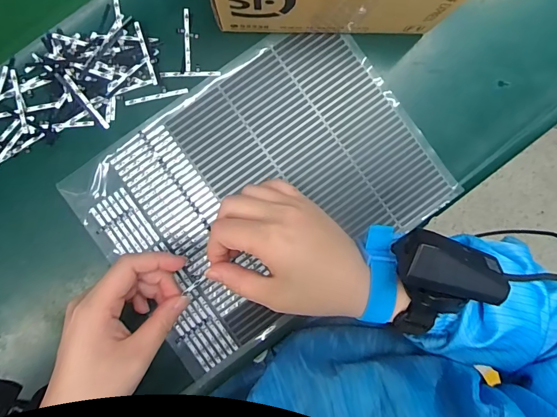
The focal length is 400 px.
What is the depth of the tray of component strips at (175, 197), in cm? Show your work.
Edges: (108, 260), (376, 70)
True span: about 31.3 cm
Span in the image = sqrt((376 - 108)^2 + (260 - 70)^2) = 329 px
Depth = focal length * true span / span in the image = 400 * 31.3 / 329 = 38.1 cm
